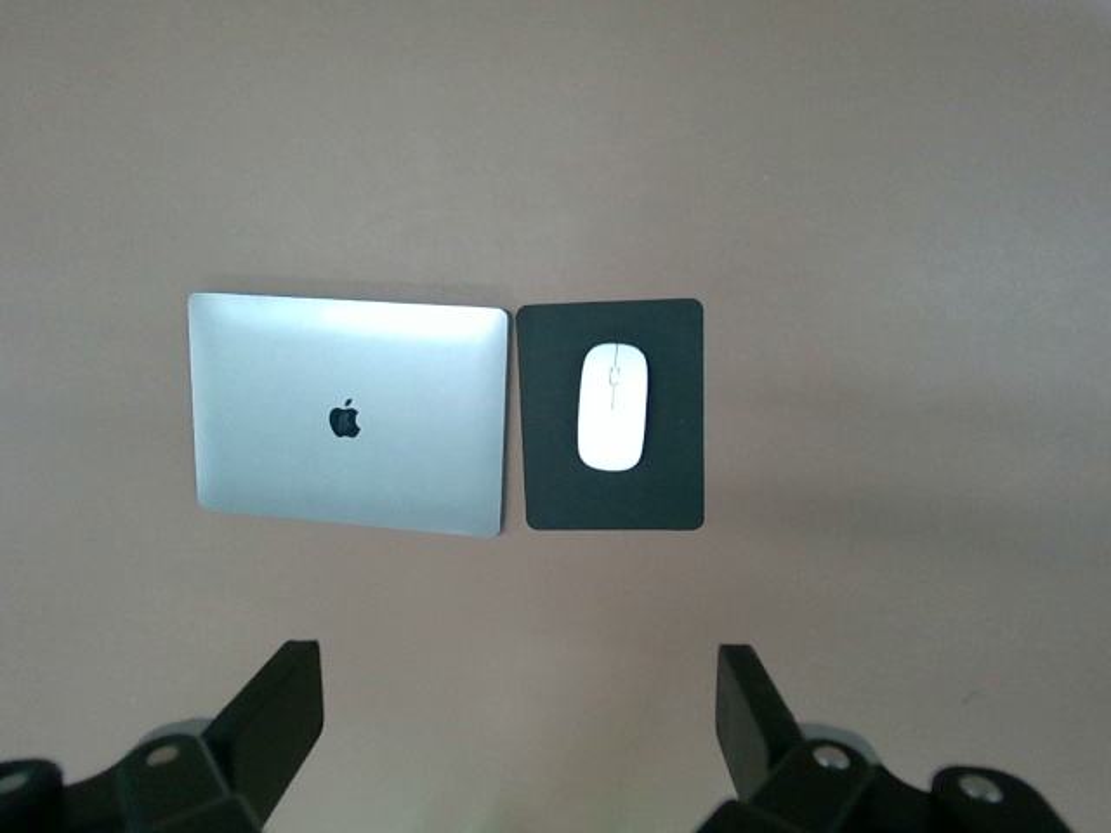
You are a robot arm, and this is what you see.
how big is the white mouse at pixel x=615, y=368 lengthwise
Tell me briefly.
4.4 inches.
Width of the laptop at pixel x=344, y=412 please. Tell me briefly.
About 8.2 inches, judging by the image.
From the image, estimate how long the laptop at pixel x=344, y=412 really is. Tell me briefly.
Probably 12.0 inches.
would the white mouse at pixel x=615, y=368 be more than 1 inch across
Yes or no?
yes
